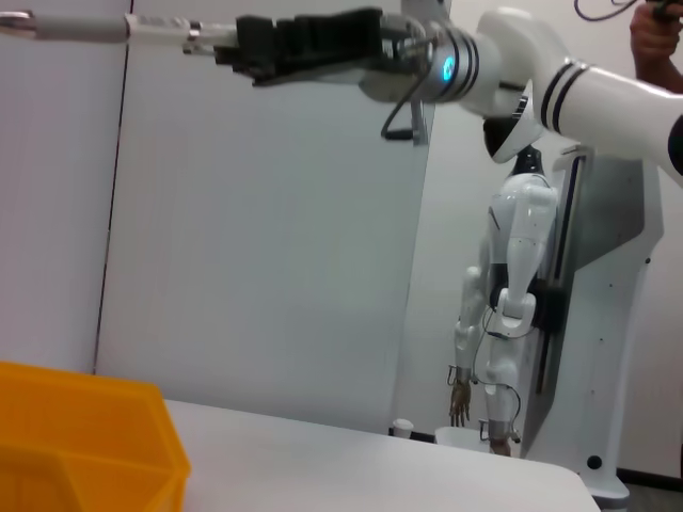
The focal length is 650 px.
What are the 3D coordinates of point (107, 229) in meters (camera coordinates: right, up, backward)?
(-0.289, 0.036, -0.831)

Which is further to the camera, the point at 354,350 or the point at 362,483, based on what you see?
the point at 354,350

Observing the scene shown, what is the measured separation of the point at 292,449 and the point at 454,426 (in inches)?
72.63

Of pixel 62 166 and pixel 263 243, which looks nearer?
pixel 62 166

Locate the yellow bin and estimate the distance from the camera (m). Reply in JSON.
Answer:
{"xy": [75, 443], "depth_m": 0.487}

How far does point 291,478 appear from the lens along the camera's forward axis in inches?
24.94

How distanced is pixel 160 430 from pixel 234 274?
35.5 centimetres

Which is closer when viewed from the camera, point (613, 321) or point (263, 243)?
point (263, 243)

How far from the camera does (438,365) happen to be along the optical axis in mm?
2668

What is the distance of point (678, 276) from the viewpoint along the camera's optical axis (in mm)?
2683

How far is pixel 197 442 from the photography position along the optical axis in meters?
0.696

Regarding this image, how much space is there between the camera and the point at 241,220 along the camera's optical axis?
81.3 cm

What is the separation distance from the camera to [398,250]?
31.28 inches

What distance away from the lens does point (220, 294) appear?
82.5 cm

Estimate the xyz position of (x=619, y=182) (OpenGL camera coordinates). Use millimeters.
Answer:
(842, 224, -1939)

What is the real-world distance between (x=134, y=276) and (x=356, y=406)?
0.328 metres

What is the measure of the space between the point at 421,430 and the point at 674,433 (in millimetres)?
1062

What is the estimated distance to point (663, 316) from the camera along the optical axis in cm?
269.9
